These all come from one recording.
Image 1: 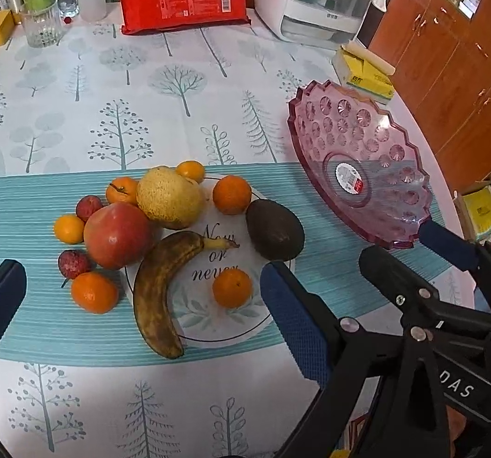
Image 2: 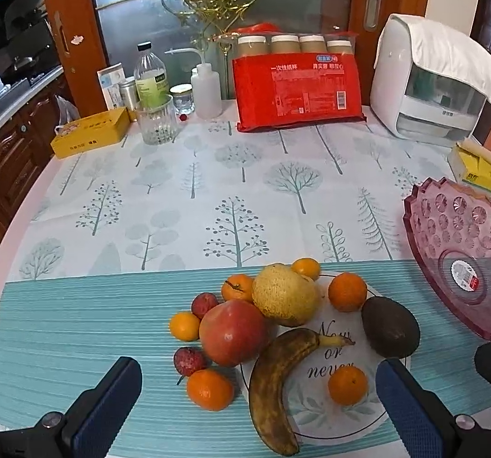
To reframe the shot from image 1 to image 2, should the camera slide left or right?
left
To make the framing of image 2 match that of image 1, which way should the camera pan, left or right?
right
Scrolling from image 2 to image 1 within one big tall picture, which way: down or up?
down
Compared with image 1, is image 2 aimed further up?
yes
